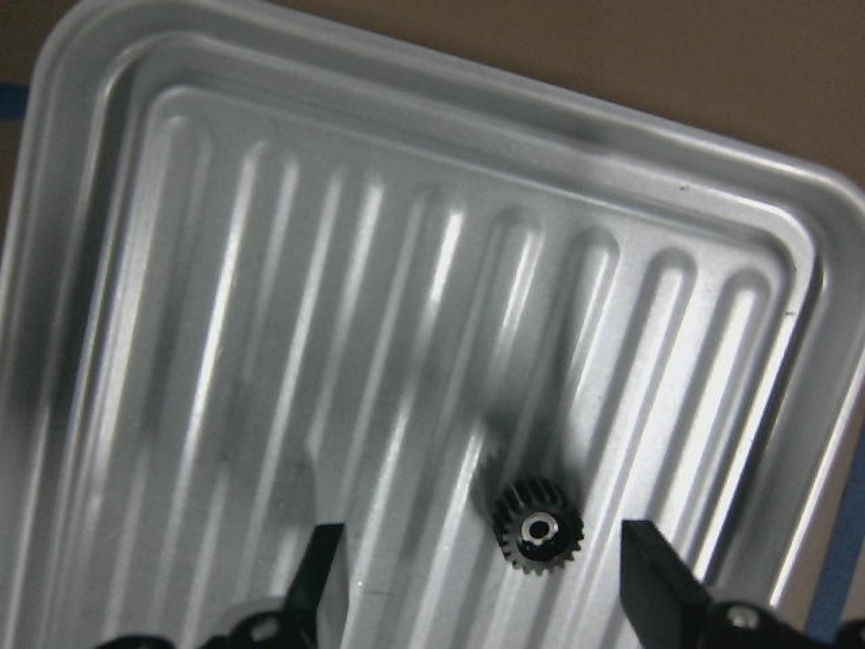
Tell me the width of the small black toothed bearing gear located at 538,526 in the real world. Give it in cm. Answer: 2.1cm.
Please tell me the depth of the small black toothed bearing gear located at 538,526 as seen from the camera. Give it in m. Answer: 0.156m.
